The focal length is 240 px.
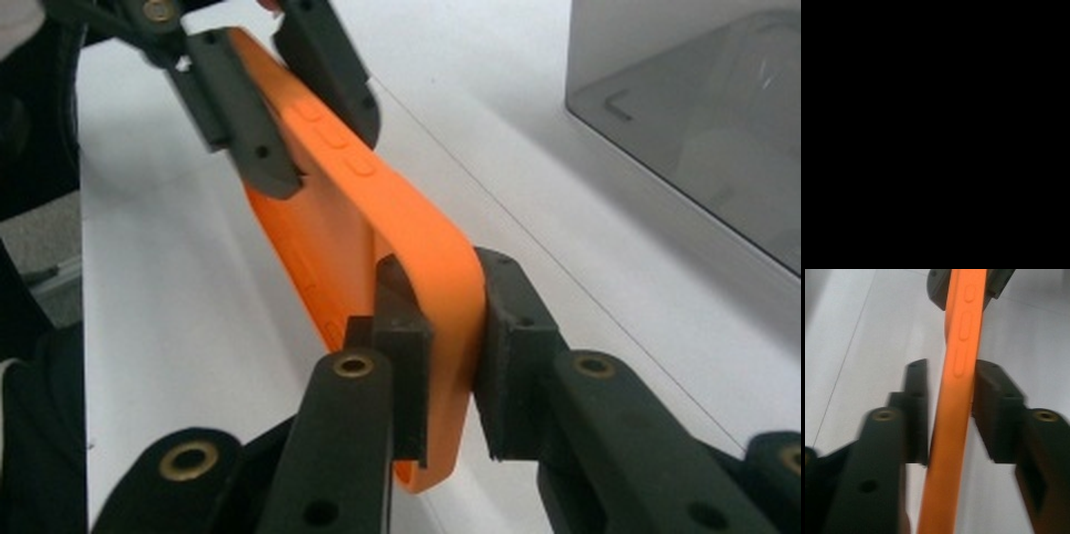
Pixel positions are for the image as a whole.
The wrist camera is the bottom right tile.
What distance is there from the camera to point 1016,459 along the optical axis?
0.082 m

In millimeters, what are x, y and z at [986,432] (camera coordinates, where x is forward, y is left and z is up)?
(90, -18, -12)

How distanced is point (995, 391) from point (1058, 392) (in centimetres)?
15.7

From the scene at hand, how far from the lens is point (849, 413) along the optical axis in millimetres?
184

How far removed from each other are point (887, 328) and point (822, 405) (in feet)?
0.277

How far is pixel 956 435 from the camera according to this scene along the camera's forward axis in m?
0.087

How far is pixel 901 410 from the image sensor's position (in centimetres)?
8.2

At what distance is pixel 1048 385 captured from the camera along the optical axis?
0.704 feet

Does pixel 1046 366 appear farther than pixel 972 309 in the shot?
Yes

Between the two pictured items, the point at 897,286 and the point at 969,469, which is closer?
the point at 969,469

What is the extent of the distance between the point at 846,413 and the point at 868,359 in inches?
1.90

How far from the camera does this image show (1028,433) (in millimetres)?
72

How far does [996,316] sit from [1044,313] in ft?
0.163

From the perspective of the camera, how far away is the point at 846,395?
0.188m

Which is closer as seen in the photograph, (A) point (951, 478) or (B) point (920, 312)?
(A) point (951, 478)

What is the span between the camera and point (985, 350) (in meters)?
0.215

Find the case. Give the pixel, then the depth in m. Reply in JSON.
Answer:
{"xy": [961, 352], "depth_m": 0.095}

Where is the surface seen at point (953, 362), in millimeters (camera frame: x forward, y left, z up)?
(94, -6, 15)
